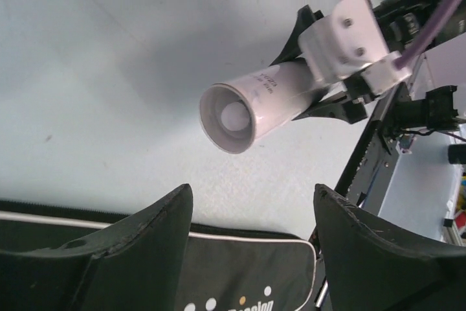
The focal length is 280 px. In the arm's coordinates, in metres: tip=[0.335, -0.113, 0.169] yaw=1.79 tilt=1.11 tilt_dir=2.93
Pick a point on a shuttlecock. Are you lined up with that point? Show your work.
Shuttlecock: at (234, 116)
Going straight down, the gripper lands at: (147, 183)
Gap right in the image ≈ 0.048 m
Gap up in the image ≈ 0.059 m
Image right, in the arm's axes = (cos(yaw), sin(yaw)) = (cos(1.79), sin(1.79)) = (-0.217, 0.976)
Image up, in the arm's axes = (-sin(yaw), cos(yaw)) = (-0.976, -0.217)
Move = gap right * image right + gap up * image up = 0.048 * (-0.217, 0.976) + 0.059 * (-0.976, -0.217) = (-0.068, 0.034) m
Target = tip + move = (0.335, -0.113) + (-0.068, 0.034) = (0.267, -0.079) m
Length of the move = sqrt((-0.068)^2 + 0.034^2) = 0.076 m
Lined up (within 0.02 m)? 0.076 >= 0.02, so no
